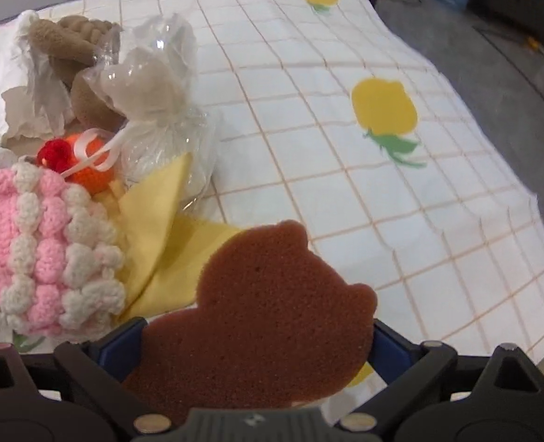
Along the camera's viewing axis, the spot at [283, 344] is 100 millimetres out.
The distance between the camera and the spot at [117, 233] comes out to 183 millimetres.
In terms of distance to the camera, between the spot at [362, 35] and the spot at [86, 145] the larger belongs to the spot at [362, 35].
